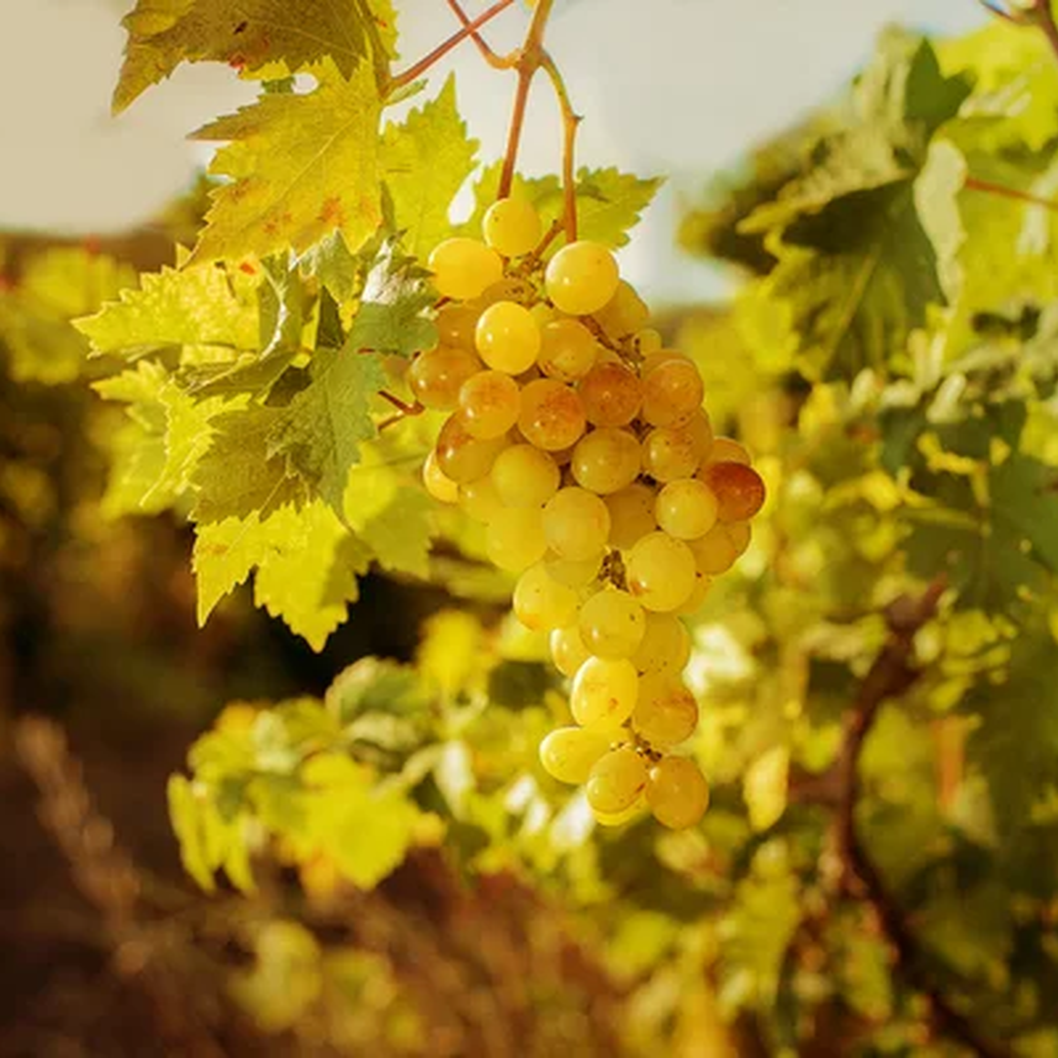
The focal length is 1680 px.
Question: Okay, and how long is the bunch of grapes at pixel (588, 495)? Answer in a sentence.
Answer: The true length of the bunch of grapes at pixel (588, 495), not its pixel size, is 171 mm.

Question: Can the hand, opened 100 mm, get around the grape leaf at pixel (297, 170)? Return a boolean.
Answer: true

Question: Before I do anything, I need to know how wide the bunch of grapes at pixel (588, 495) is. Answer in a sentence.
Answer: From the image, the width of the bunch of grapes at pixel (588, 495) is estimated at 74 mm.

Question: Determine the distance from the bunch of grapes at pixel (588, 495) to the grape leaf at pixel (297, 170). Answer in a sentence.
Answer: Measured in 3D, the distance from the bunch of grapes at pixel (588, 495) to the grape leaf at pixel (297, 170) is 115 mm.

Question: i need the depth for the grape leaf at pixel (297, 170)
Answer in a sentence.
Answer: The grape leaf at pixel (297, 170) sits 441 mm from the camera.

